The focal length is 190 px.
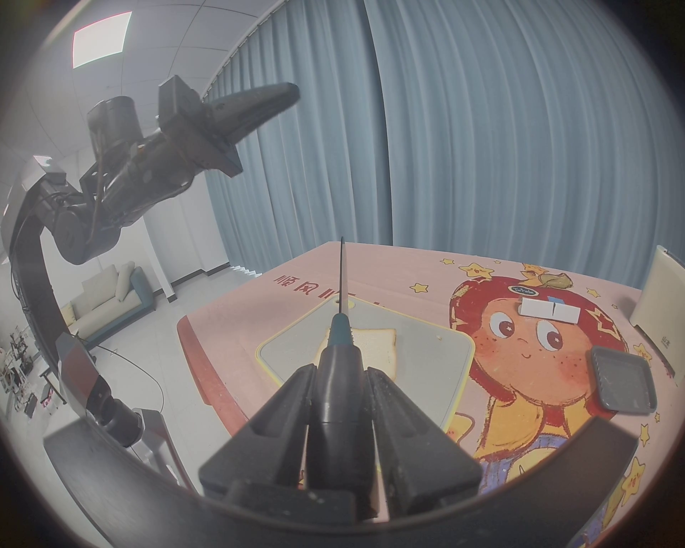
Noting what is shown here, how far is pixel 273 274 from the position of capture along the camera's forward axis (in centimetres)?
50.5

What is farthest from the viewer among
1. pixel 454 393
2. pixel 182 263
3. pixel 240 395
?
pixel 182 263

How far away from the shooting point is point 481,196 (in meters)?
0.720

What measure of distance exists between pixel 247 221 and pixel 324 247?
1.843 m

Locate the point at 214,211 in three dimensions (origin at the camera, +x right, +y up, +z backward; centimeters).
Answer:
(-216.1, 106.9, -264.4)

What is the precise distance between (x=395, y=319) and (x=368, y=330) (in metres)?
0.054

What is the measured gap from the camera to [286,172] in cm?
138.7

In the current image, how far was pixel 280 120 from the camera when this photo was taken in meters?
1.174

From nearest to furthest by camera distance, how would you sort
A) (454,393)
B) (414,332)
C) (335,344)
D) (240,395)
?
(335,344)
(454,393)
(240,395)
(414,332)

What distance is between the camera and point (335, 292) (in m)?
0.377

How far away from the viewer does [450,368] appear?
18.0 centimetres

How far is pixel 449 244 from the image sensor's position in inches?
37.22

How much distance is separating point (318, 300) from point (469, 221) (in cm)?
87.5

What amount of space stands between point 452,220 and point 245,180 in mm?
1997

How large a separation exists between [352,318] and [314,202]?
1.264 m

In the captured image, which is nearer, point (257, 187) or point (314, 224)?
point (314, 224)

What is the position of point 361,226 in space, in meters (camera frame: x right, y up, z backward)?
(0.120, 0.317, -1.185)

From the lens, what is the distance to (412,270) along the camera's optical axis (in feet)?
1.376

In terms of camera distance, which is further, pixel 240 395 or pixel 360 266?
pixel 360 266

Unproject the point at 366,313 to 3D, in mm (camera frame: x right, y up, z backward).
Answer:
(38, -64, -298)

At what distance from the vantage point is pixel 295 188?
4.613ft

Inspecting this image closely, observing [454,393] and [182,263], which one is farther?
[182,263]

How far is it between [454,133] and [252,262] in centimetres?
258.4
